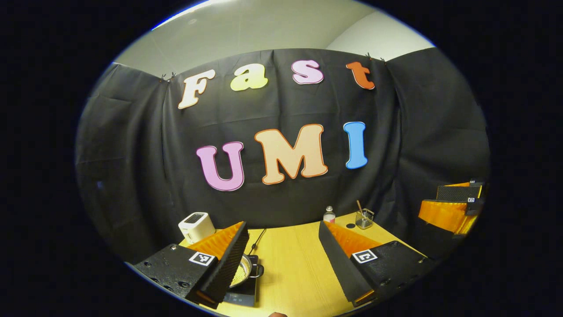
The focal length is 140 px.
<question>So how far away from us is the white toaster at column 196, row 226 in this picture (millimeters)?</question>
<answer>The camera is separated from the white toaster at column 196, row 226 by 545 millimeters.</answer>
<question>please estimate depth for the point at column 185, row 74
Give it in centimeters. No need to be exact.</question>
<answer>The z-distance from the camera to the point at column 185, row 74 is 69 centimeters.</answer>
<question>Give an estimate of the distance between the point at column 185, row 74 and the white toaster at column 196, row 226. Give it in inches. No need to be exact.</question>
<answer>The Euclidean distance from the point at column 185, row 74 to the white toaster at column 196, row 226 measures 47 inches.</answer>
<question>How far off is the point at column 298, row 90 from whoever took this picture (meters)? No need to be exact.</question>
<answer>The distance from the camera to the point at column 298, row 90 is 0.68 meters.</answer>
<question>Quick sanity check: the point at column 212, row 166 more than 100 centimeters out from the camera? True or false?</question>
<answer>false</answer>
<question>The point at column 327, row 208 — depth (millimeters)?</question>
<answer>From the lens, the point at column 327, row 208 is about 579 millimeters away.</answer>
